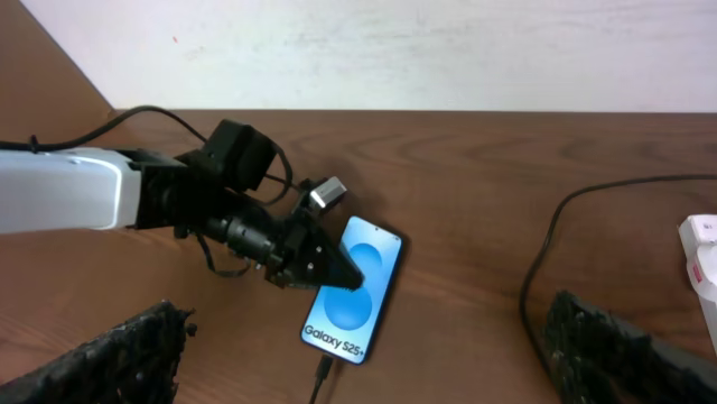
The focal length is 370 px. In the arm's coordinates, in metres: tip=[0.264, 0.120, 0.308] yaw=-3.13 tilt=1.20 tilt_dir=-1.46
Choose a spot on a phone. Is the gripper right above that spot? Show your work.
Phone: pixel (344, 313)
Spot straight below the gripper: below the picture
Error right in the picture ≈ -0.079 m
Error up in the picture ≈ 0.144 m
Picture right, in the arm's axes = (cos(yaw), sin(yaw)) = (cos(-3.13), sin(-3.13)) = (-1.000, -0.012)
Picture up, in the arm's axes = (-sin(yaw), cos(yaw)) = (0.012, -1.000)
Move = error right · picture right + error up · picture up = -0.079 · (-1.000, -0.012) + 0.144 · (0.012, -1.000) = (0.081, -0.143) m
New position = tip + move = (0.264, 0.120) + (0.081, -0.143) = (0.345, -0.023) m
Distance to move = √(0.081² + (-0.143)²) = 0.164 m
Lined up (within 0.02 m)? 0.164 ≥ 0.02, so no
